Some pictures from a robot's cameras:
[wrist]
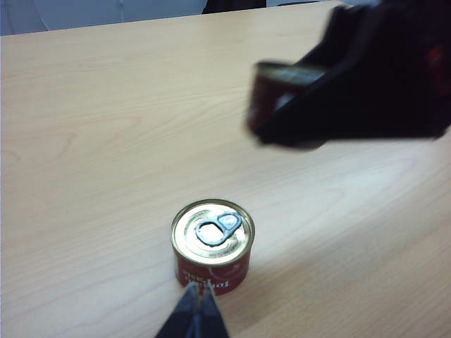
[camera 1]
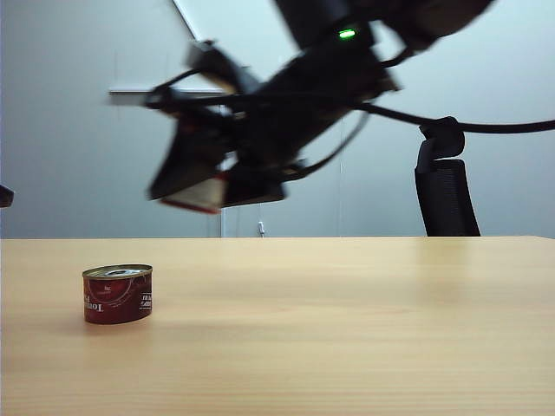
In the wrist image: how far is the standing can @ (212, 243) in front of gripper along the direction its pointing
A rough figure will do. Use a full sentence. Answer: Projected onto the approach axis, the distance from the fingertips to the standing can @ (212, 243) comes to 85 mm.
